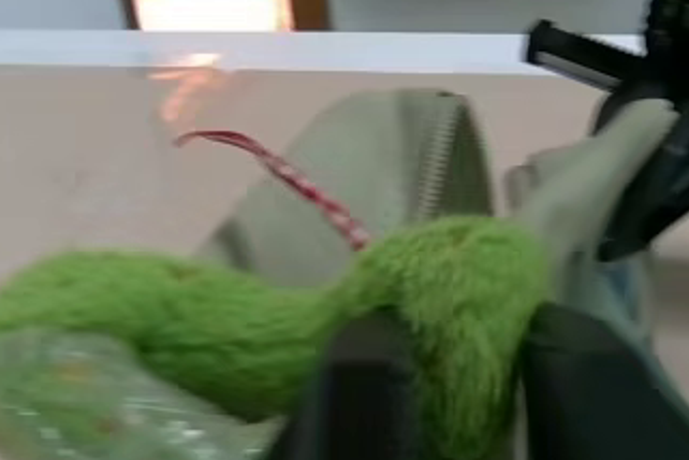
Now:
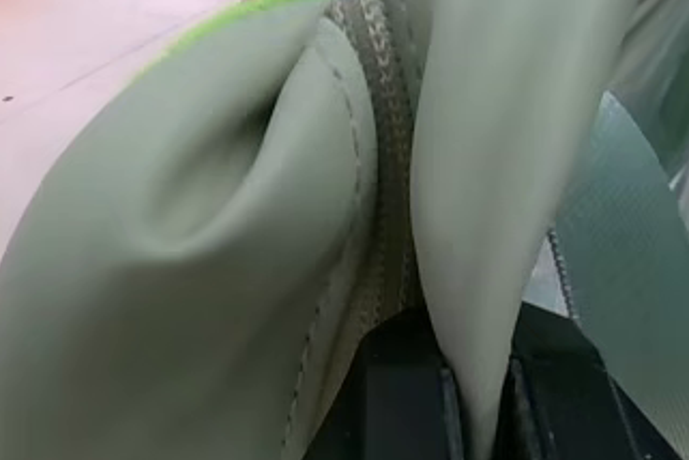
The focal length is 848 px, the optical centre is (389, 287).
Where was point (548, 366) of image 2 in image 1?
on the gripper
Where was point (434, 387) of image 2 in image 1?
on the gripper
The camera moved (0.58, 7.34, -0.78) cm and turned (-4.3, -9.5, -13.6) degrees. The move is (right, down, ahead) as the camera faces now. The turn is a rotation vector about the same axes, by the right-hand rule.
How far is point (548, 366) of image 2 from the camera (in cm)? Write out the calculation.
Same point in image 1: it moves with the camera, so can't triangulate
Depth: about 7.3 cm
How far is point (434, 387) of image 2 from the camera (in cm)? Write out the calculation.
Same point in image 1: it moves with the camera, so can't triangulate
Depth: about 7.1 cm
